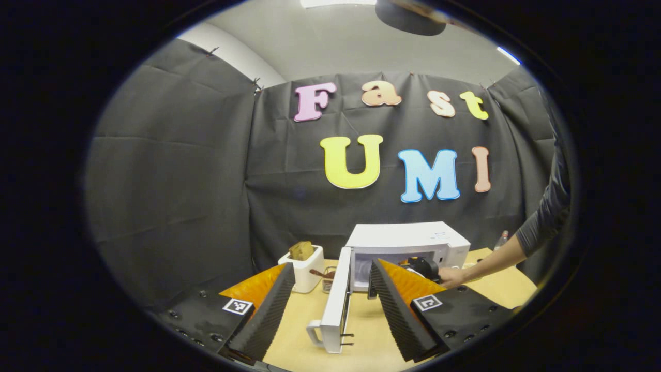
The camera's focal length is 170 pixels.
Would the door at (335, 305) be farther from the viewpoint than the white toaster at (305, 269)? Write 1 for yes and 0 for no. 0
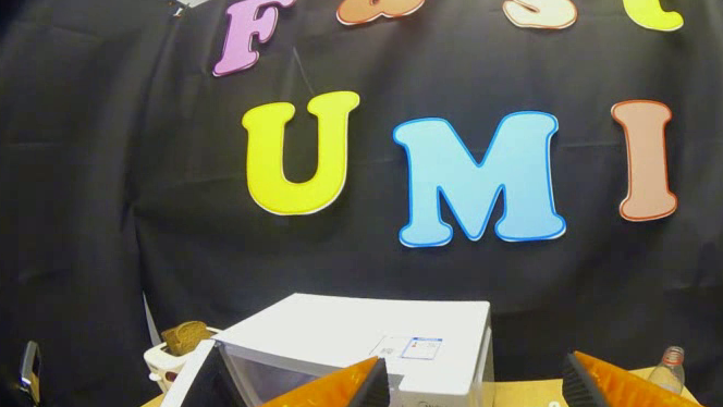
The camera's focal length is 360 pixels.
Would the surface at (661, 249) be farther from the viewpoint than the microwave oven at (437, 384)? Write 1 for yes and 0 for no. 1
